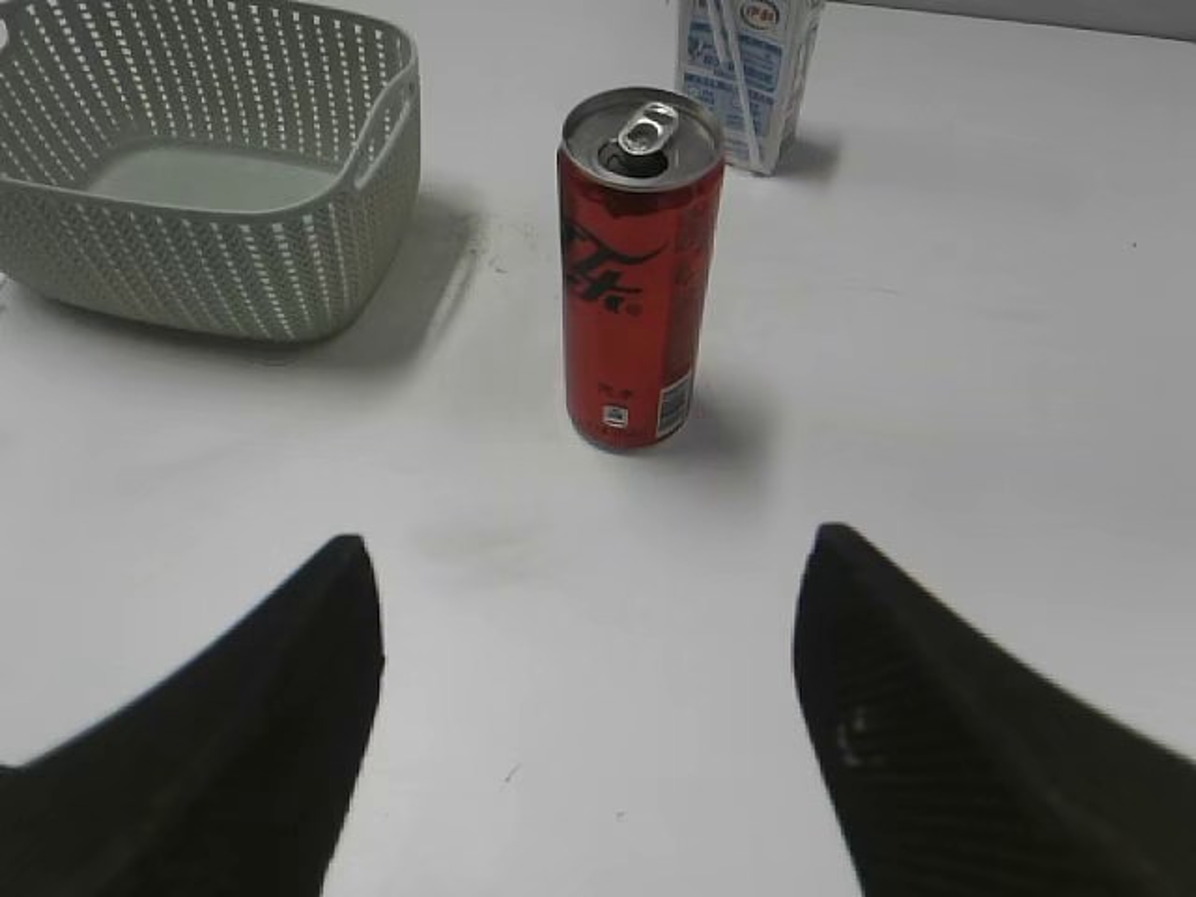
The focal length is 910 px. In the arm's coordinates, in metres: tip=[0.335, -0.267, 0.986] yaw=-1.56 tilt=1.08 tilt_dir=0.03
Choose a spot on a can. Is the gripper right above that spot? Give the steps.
Can: pixel (641, 148)
Going straight down, the gripper lands: below the picture
Gap right in the picture: about 0.017 m
Gap up in the picture: about 0.190 m
Picture right, in the arm's axes = (cos(yaw), sin(yaw)) = (cos(-1.56), sin(-1.56)) = (0.011, -1.000)
Picture up, in the arm's axes = (-sin(yaw), cos(yaw)) = (1.000, 0.011)
Move = gap right * picture right + gap up * picture up = 0.017 * (0.011, -1.000) + 0.190 * (1.000, 0.011) = (0.190, -0.015) m
Target = tip + move = (0.335, -0.267) + (0.190, -0.015) = (0.525, -0.282) m
Distance to move = sqrt(0.190^2 + (-0.015)^2) = 0.191 m
Lined up (within 0.02 m)? 0.191 >= 0.02, so no
